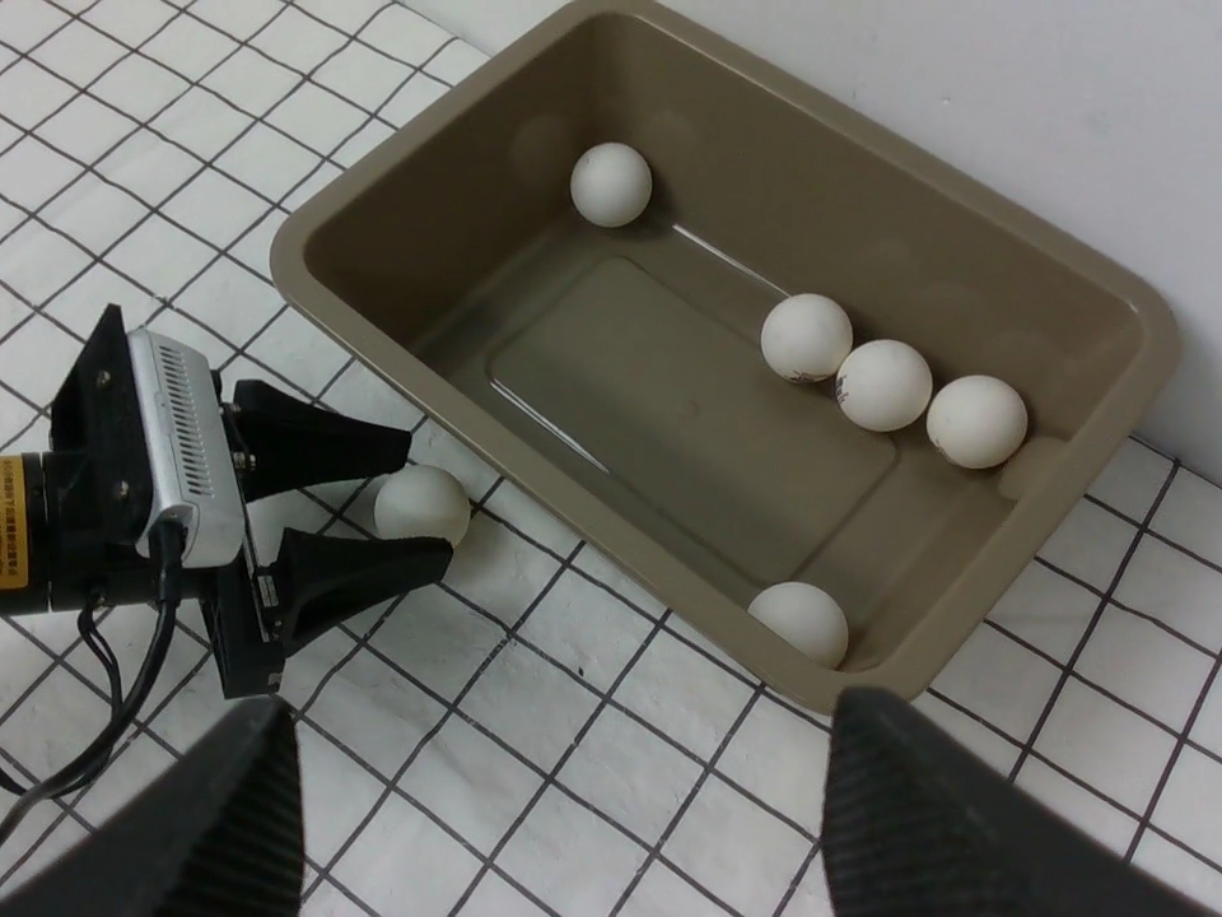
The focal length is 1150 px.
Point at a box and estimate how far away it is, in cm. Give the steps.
Location: (350, 224)
Edge pixels: (459, 85), (1037, 550)
Size in the image = sqrt((1037 - 459)^2 + (550 - 85)^2) = 742 px
Physical size ≈ 30.6 cm
Depth = focal length * physical size / size in the image = 1150 * 30.6 / 742 = 47.4 cm
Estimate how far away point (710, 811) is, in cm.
43.9
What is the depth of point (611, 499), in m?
0.509
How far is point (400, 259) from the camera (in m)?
0.519
